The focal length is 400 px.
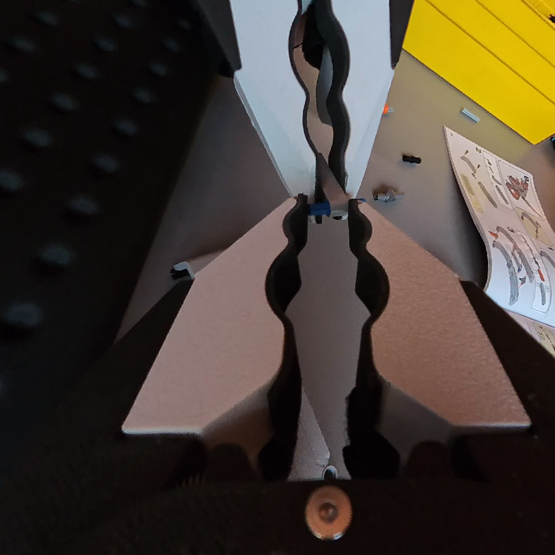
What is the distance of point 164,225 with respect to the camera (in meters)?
0.189

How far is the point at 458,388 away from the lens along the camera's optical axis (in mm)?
68

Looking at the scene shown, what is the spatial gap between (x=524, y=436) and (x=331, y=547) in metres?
0.035

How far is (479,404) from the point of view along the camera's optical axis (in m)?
0.065

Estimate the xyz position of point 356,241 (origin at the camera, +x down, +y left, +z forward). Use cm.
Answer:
(-1.2, -2.7, 12.4)

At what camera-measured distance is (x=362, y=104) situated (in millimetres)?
147

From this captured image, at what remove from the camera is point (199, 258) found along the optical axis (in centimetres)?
17.3

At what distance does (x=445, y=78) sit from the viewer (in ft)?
1.242

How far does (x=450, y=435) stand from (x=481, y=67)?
42.0cm

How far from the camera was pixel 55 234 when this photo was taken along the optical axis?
149mm

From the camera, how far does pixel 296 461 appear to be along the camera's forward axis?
163 millimetres

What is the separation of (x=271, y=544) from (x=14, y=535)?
3.4 cm

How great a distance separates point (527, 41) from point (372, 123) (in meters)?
0.302

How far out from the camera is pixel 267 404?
73mm

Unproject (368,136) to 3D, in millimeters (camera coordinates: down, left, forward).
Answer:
(-59, -39, 153)

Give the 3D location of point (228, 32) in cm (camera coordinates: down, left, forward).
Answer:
(-8.7, 1.6, 13.5)
